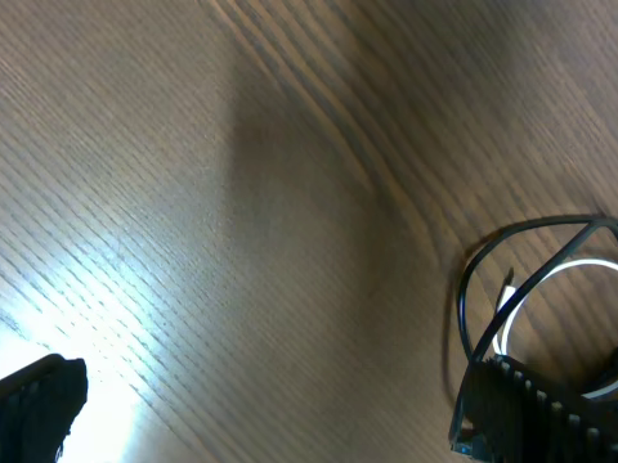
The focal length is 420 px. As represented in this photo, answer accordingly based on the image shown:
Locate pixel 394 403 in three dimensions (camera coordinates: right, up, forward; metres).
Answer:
(0.053, -0.108, 0.267)

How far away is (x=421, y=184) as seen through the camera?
0.255 metres

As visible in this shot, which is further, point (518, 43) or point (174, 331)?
point (518, 43)

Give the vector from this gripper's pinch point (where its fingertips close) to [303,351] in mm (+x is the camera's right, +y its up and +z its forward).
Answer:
(4, -38, 155)

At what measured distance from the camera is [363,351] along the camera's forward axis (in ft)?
0.847

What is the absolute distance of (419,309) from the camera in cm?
26.3

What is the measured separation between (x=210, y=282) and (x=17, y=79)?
14.4 centimetres

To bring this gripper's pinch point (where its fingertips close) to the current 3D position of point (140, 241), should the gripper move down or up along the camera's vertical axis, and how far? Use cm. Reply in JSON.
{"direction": "up", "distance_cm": 2.9}

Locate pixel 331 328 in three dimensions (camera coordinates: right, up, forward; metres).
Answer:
(0.013, -0.058, 0.252)

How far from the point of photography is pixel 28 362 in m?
0.216

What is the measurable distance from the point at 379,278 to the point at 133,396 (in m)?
0.158

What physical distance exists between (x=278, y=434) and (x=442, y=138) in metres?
0.203

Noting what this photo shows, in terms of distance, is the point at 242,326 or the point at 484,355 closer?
the point at 242,326

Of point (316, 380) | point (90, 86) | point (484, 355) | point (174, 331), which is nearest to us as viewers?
point (90, 86)

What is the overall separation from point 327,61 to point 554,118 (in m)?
0.148

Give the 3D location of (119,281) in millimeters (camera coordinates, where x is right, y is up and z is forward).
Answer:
(-104, -27, 222)

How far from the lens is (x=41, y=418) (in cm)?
8.0

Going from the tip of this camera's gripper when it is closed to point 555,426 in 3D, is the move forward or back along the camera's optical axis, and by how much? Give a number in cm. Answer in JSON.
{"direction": "back", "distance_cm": 2.0}

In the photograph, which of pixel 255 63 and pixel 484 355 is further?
pixel 484 355

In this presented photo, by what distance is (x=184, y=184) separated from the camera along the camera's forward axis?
224mm

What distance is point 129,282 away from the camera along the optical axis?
0.732ft

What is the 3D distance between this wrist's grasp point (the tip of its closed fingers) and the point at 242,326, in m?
0.150

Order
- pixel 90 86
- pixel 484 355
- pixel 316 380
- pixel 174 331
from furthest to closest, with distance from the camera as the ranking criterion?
pixel 484 355 > pixel 316 380 > pixel 174 331 > pixel 90 86

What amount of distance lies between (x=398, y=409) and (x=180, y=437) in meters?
0.135

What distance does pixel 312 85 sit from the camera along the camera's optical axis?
23.4cm

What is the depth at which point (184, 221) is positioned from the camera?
226 mm

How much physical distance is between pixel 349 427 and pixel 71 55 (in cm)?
26.4
